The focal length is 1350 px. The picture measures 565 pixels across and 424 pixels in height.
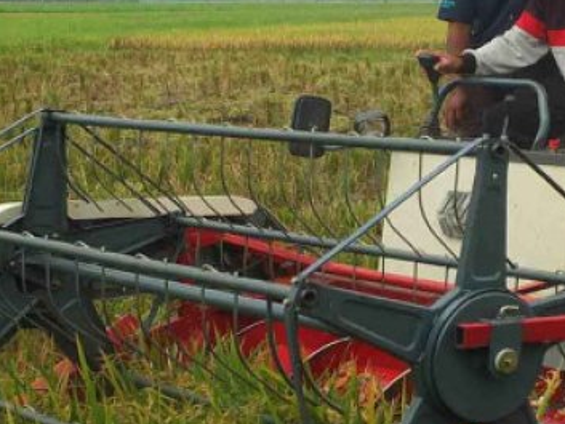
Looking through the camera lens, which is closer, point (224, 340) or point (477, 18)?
point (224, 340)

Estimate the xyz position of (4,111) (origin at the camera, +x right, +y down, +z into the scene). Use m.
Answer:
(-2.54, -0.92, 12.65)

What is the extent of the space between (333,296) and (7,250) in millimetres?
1579

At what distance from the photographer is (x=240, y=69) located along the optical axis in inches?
728

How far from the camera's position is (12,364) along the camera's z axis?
3.61m

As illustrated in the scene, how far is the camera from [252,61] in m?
20.4

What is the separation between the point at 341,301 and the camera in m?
2.36

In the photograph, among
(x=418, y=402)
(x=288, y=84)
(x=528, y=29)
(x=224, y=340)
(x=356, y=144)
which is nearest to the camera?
(x=418, y=402)

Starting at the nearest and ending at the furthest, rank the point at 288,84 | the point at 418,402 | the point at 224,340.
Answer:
the point at 418,402 < the point at 224,340 < the point at 288,84

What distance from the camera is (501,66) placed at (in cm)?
483

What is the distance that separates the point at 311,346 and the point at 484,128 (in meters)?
1.36

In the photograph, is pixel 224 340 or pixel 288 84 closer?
pixel 224 340

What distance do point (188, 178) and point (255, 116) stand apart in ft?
17.3

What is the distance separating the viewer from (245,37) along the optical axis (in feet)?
93.9

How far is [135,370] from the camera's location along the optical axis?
391 centimetres

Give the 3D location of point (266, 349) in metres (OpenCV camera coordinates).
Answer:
(-0.05, 0.40, 3.92)

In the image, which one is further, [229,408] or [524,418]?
[229,408]

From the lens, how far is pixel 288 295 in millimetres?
2335

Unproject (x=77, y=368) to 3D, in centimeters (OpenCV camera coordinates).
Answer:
(-59, 45, 395)

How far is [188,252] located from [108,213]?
28 cm

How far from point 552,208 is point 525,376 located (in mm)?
1354

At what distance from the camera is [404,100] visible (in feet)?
44.3

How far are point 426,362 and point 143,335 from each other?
64.0 inches
